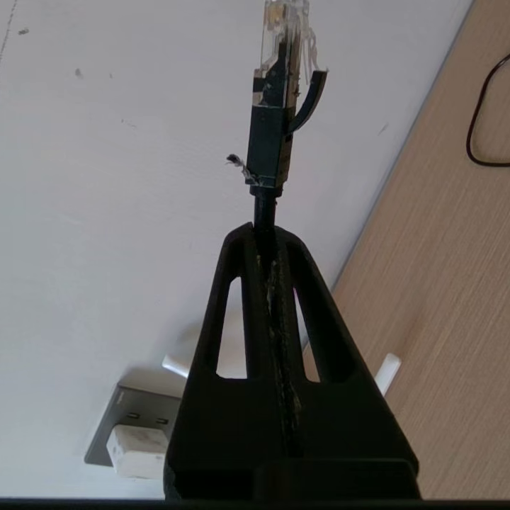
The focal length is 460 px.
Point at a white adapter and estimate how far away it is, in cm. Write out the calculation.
Pixel: (138, 451)
Opposite edges: (133, 477), (139, 427)
Span in the image = √((139 - 133)² + (477 - 427)²) = 50 px
Physical span ≈ 4.5 cm
Depth = focal length · physical span / span in the image = 460 · 4.5 / 50 = 41.4 cm
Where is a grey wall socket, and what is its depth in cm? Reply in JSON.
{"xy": [122, 412], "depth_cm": 45.1}
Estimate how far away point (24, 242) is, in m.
0.389
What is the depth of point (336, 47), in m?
0.441
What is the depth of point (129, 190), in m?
0.407
